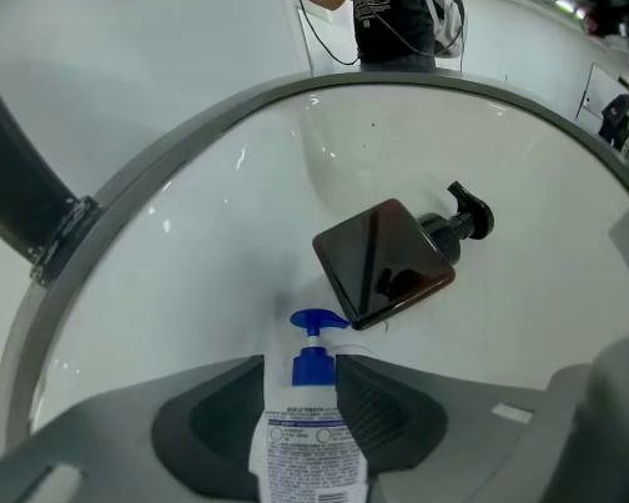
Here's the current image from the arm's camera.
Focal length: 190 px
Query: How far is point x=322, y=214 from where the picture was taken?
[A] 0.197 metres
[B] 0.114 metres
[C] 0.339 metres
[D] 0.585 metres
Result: [A]
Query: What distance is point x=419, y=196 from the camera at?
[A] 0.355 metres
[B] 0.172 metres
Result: [B]
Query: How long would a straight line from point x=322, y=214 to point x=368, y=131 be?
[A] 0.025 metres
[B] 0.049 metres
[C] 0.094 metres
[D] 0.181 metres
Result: [C]
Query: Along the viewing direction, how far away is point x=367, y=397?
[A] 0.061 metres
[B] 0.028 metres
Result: [A]
